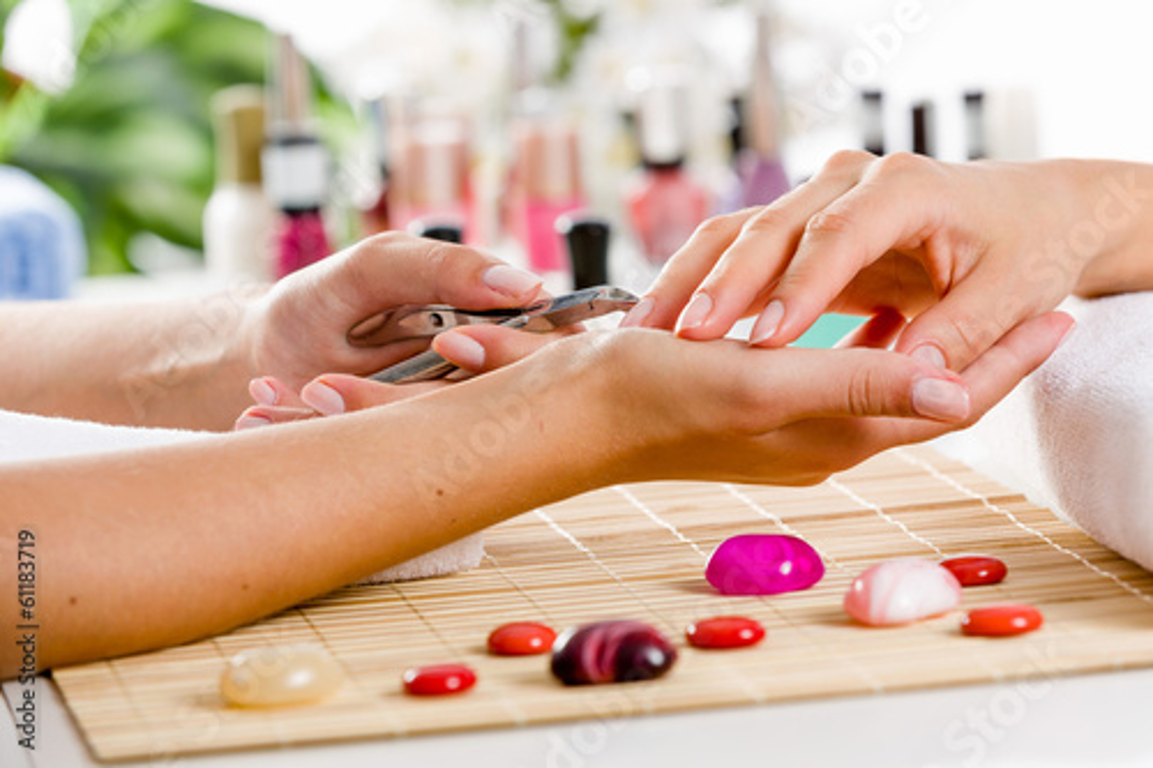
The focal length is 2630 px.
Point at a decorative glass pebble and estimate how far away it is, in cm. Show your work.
Pixel: (612, 653)
Opposite edges: (554, 656), (674, 649)
Apparent span = sqrt((674 - 554)**2 + (656 - 649)**2) = 120 px
Actual span ~ 3.0 cm
Distance = focal length * actual span / apparent span = 2630 * 3.0 / 120 = 65.8 cm
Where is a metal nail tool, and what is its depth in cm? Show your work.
Pixel: (476, 317)
Opposite edges: (351, 344), (635, 296)
Apparent span = sqrt((635 - 351)**2 + (344 - 296)**2) = 288 px
Actual span ~ 9.0 cm
Distance = focal length * actual span / apparent span = 2630 * 9.0 / 288 = 82.2 cm
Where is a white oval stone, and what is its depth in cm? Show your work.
Pixel: (280, 676)
Opposite edges: (220, 681), (342, 669)
Apparent span = sqrt((342 - 220)**2 + (681 - 669)**2) = 123 px
Actual span ~ 3.1 cm
Distance = focal length * actual span / apparent span = 2630 * 3.1 / 123 = 66.3 cm
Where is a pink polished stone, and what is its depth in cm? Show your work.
Pixel: (764, 566)
Opposite edges: (706, 568), (822, 563)
Apparent span = sqrt((822 - 706)**2 + (568 - 563)**2) = 116 px
Actual span ~ 3.2 cm
Distance = focal length * actual span / apparent span = 2630 * 3.2 / 116 = 72.6 cm
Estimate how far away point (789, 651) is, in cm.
67.3
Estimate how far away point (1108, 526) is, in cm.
73.5
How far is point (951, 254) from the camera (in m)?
0.799
